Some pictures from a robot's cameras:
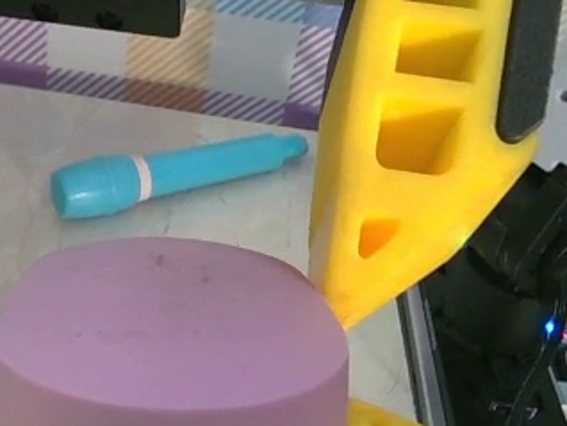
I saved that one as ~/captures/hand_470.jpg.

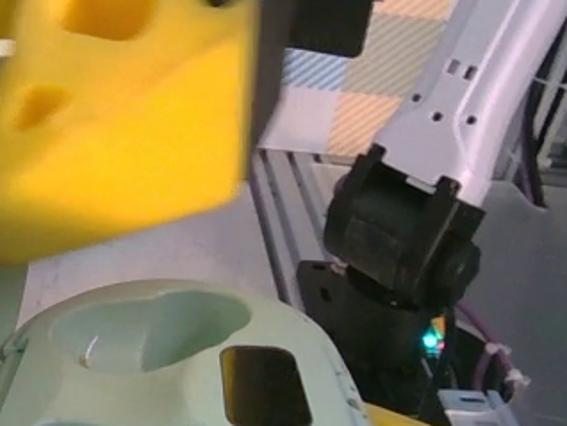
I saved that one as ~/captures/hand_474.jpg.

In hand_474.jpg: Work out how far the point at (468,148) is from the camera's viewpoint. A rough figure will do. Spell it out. forty-one centimetres
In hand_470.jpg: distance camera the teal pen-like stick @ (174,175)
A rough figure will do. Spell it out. fifty-four centimetres
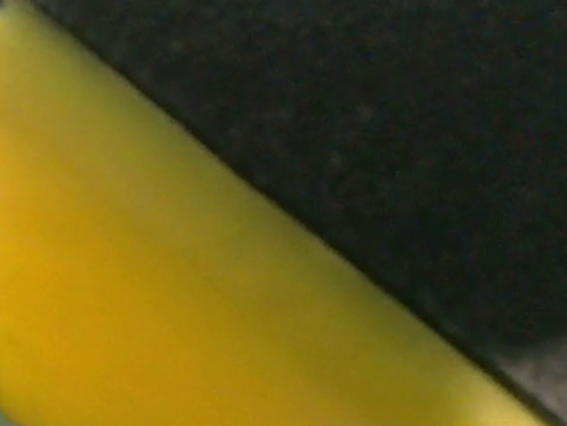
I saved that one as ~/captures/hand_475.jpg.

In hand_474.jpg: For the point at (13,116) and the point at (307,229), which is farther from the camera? the point at (307,229)
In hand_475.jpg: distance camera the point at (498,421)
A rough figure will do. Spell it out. four centimetres
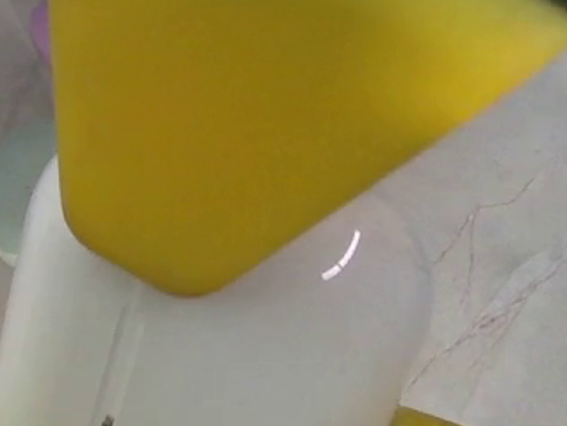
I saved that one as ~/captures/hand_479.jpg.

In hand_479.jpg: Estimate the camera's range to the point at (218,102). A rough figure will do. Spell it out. five centimetres
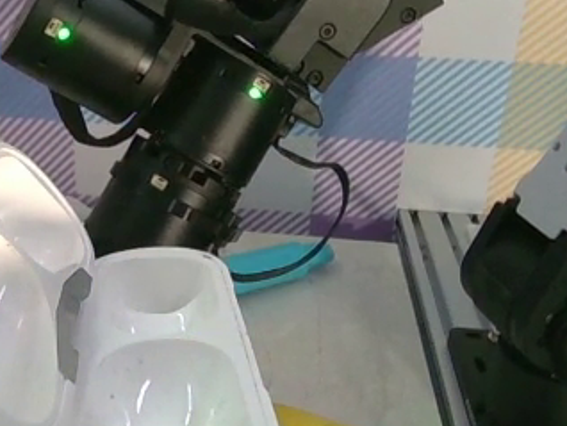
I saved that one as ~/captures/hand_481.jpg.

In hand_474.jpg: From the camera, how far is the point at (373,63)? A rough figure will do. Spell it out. seventy-five centimetres
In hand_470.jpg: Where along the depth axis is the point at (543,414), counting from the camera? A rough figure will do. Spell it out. forty-five centimetres
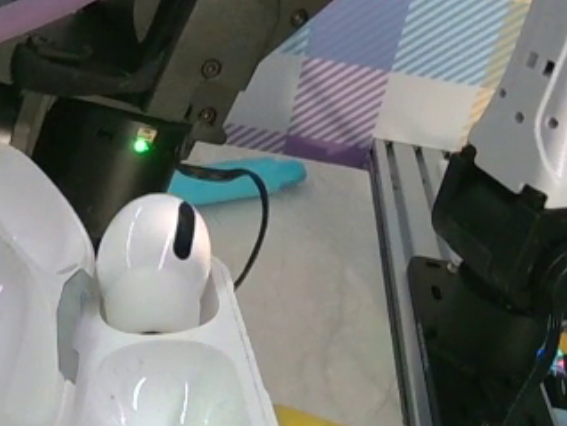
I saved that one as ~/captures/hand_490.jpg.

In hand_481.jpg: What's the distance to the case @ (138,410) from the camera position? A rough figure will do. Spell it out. six centimetres
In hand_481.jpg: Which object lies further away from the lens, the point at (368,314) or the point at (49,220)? the point at (368,314)
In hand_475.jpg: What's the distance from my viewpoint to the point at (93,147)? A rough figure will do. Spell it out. four centimetres
